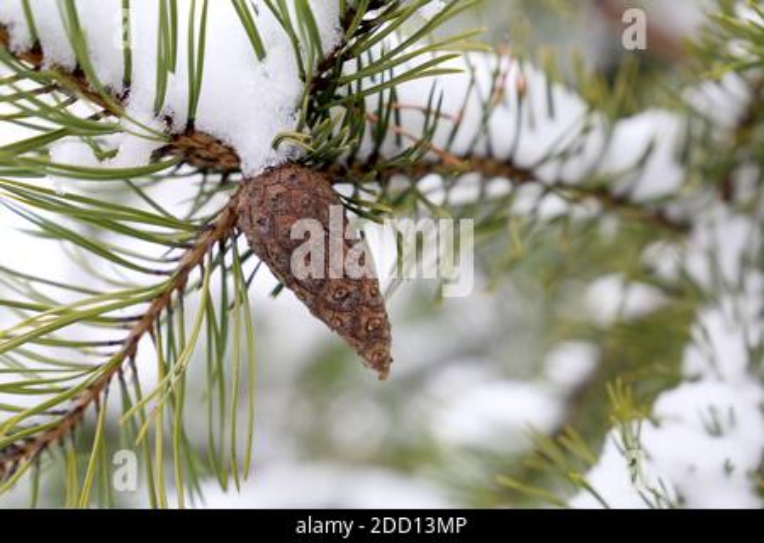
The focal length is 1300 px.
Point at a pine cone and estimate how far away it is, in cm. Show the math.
Location: (328, 287)
Endpoints: (260, 175), (389, 370)
Size in the image = sqrt((389 - 260)**2 + (370 - 175)**2) = 234 px
True size ~ 4.6 cm
Depth = focal length * true size / size in the image = 1300 * 4.6 / 234 = 25.6 cm
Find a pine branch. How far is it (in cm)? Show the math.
Location: (518, 180)
Endpoints: (328, 167), (688, 224)
Size in the image = sqrt((688 - 328)**2 + (224 - 167)**2) = 364 px
True size ~ 9.2 cm
Depth = focal length * true size / size in the image = 1300 * 9.2 / 364 = 32.9 cm
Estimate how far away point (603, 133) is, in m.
0.347
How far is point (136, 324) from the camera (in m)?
0.275
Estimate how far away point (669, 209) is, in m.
0.367
